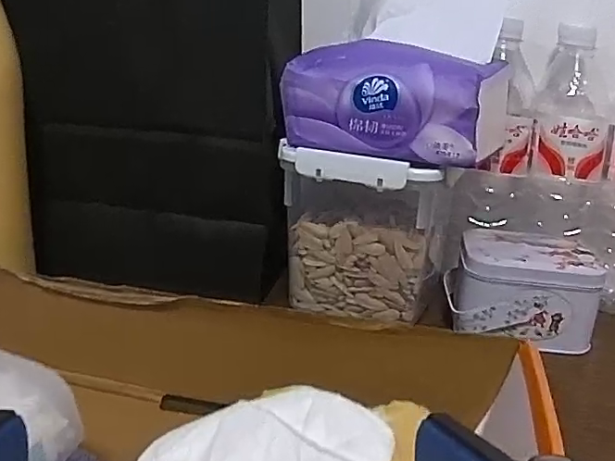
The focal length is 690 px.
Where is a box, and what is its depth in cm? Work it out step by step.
Position in the image: (369, 222)
Endpoints: (288, 225), (442, 247)
Size in pixels = √((442 - 288)² + (247 - 225)²) = 156 px
Physical size ≈ 10.9 cm
Distance = focal length × physical size / size in pixels = 690 × 10.9 / 156 = 48.2 cm
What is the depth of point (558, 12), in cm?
48.7
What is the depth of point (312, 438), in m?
0.22
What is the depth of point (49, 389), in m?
0.27
